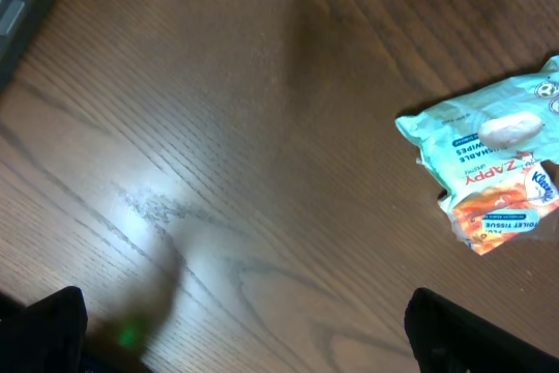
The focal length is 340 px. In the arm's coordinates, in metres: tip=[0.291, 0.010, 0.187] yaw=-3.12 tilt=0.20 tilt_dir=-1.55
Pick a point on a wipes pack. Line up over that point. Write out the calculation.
Wipes pack: pixel (491, 128)
Where the gripper would land: (245, 168)
Offset right in the image ~ 0.180 m
Offset up in the image ~ 0.039 m
Image right, in the arm's axes = (cos(yaw), sin(yaw)) = (cos(-3.12), sin(-3.12)) = (-1.000, -0.022)
Image up, in the arm's axes = (-sin(yaw), cos(yaw)) = (0.022, -1.000)
Move = offset right * image right + offset up * image up = 0.180 * (-1.000, -0.022) + 0.039 * (0.022, -1.000) = (-0.179, -0.043) m
Goal = tip + move = (0.291, 0.010) + (-0.179, -0.043) = (0.112, -0.033) m
Distance to move = sqrt((-0.179)**2 + (-0.043)**2) = 0.184 m
Lined up before the move (within 0.02 m)? 0.184 >= 0.02, so no
